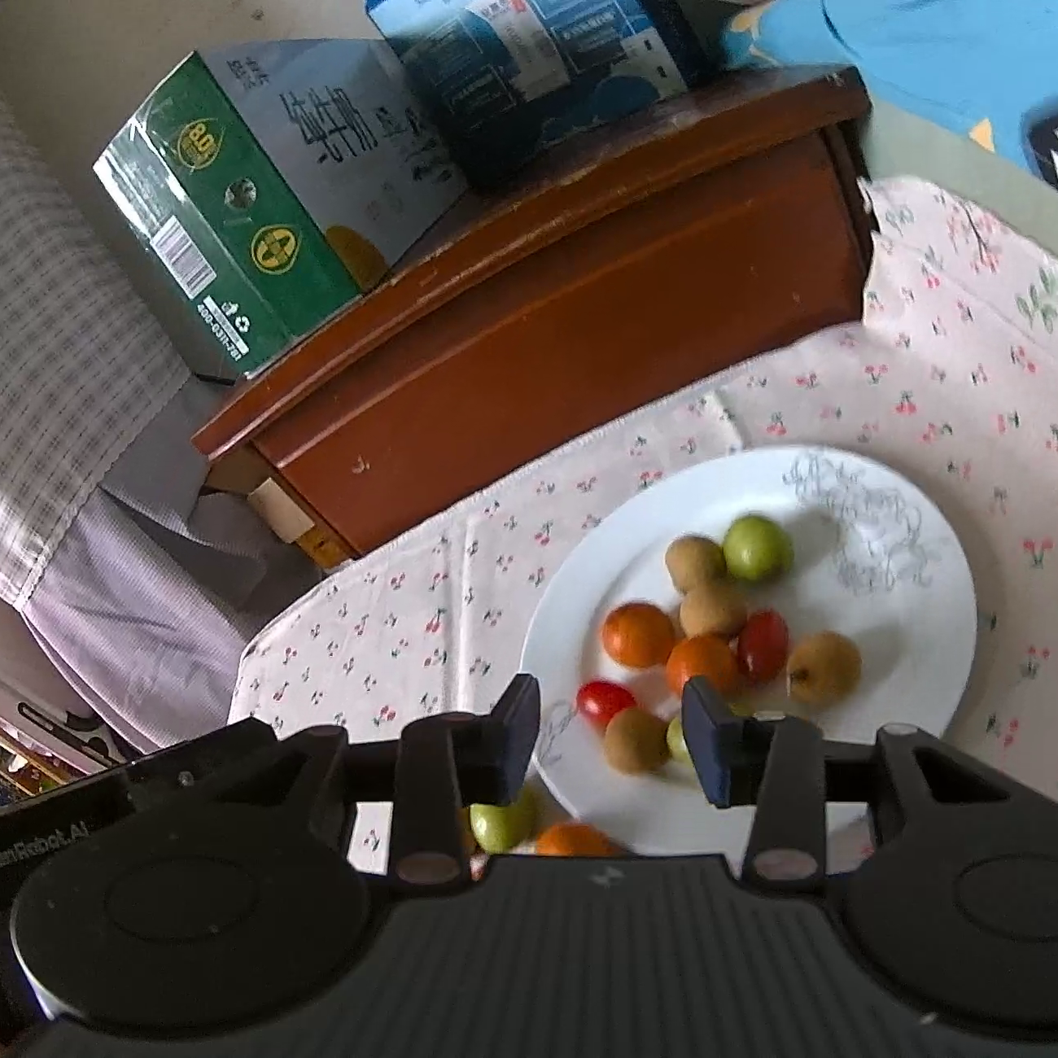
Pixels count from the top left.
Sliding the green fruit @ (756,545) straight sideways out of the frame, which way is the longer trip, right or left?
Answer: Left
Where would you grab the green fruit @ (756,545), its right or left side, to pull it in toward the middle of the image?
Answer: Left
